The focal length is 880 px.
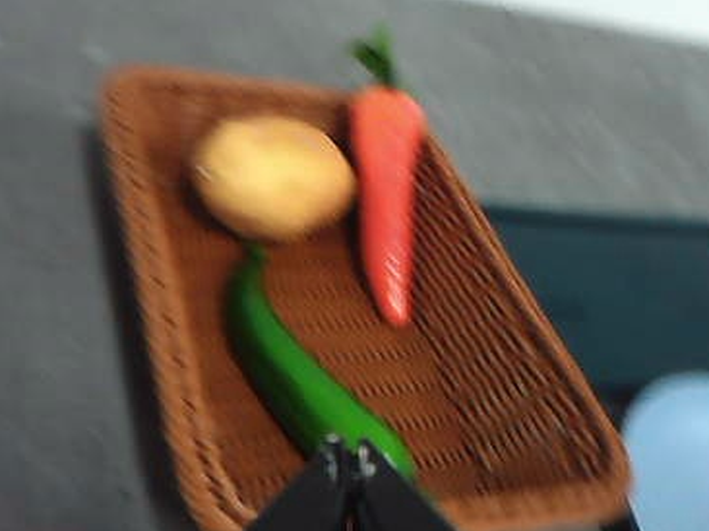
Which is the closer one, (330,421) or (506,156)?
(330,421)

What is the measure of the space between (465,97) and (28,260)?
398mm

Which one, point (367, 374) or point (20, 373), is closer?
point (20, 373)

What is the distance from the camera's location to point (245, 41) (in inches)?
25.47

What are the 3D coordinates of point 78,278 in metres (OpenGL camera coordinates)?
(-0.132, -0.006, -0.421)

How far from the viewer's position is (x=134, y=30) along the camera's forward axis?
1.982 feet

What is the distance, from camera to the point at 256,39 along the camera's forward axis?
2.142ft

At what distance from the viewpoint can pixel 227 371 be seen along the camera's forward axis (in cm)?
39.5

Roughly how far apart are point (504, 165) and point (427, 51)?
15.1 cm

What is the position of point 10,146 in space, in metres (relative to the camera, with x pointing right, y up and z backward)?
(-0.183, 0.064, -0.472)

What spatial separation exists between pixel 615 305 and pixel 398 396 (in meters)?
0.20

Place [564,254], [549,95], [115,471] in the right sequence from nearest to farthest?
[115,471], [564,254], [549,95]

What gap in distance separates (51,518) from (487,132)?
0.45 m

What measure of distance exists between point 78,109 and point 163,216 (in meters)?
0.11

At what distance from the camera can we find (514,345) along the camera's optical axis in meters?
0.42

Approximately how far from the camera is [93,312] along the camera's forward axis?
40.8 centimetres

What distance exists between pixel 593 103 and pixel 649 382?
1.116 ft

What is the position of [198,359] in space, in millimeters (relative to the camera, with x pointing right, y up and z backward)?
(-70, -42, -394)

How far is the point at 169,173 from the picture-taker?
479 mm

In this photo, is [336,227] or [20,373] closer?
[20,373]

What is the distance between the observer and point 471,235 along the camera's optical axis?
461 mm

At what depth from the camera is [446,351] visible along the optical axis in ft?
1.46

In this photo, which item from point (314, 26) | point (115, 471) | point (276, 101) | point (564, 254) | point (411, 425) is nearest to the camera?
point (115, 471)
